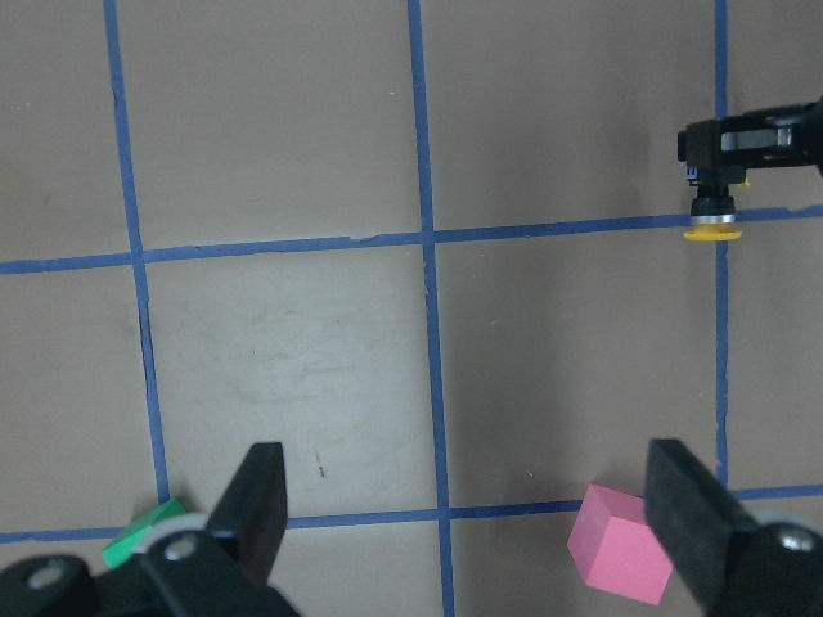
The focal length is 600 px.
In the pointing direction, the distance still to close between the jaws and the pink cube is 26.1 cm.
The side-to-side move that centers the gripper on the pink cube is 13.4 cm right.
